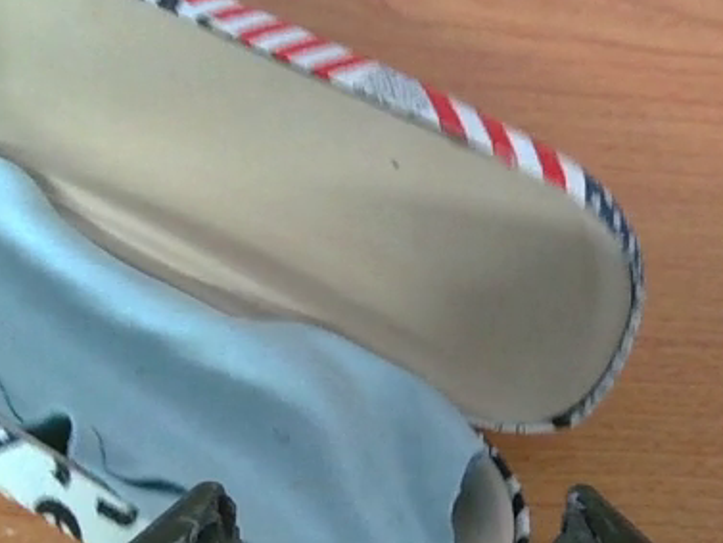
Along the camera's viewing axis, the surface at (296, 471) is 0.126 m out.
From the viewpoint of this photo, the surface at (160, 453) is 0.124 m away.
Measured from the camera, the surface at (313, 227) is 0.142 m away.
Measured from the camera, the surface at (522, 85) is 0.182 m away.
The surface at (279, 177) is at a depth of 0.140 m.
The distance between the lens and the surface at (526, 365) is 0.134 m.
